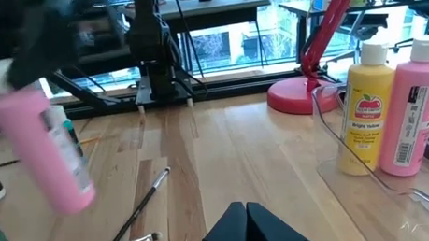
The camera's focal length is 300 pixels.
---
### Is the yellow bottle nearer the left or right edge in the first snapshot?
Right.

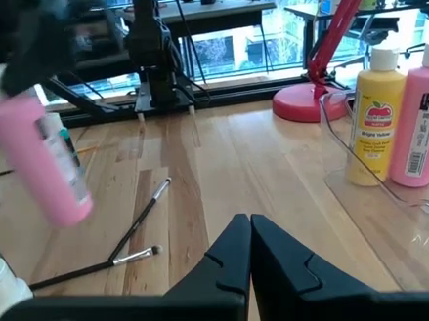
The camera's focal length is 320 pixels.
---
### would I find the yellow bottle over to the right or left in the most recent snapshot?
Right.

